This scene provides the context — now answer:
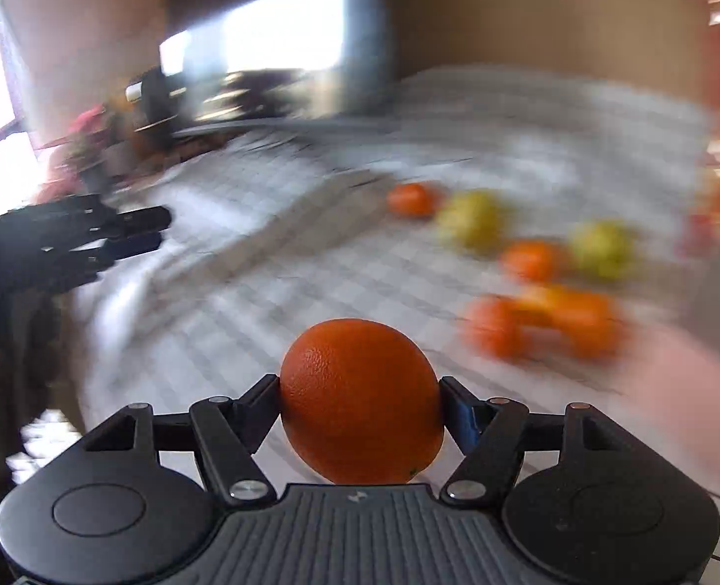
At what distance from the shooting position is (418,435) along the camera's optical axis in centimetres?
10.8

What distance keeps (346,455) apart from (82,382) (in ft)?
1.019

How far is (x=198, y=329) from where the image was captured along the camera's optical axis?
313mm

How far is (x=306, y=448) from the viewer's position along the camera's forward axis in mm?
111

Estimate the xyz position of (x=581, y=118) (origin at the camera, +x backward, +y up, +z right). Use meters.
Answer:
(-0.346, 0.208, 0.262)

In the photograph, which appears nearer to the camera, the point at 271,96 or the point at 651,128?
the point at 651,128

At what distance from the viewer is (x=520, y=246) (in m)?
0.283

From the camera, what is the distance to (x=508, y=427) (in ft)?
0.257

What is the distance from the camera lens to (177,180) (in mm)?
647

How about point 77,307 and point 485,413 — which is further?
point 77,307

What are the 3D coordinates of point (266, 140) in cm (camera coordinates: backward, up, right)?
(-66.7, 29.7, -18.2)

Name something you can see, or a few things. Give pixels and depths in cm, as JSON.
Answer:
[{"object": "white checked cloth", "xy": [235, 307], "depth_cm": 33.0}]

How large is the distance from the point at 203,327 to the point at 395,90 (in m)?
0.418

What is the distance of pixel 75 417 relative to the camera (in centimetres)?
23.7

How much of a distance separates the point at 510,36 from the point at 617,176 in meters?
0.216

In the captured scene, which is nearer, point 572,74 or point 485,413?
point 485,413

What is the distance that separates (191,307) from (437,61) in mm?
449

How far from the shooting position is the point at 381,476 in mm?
107
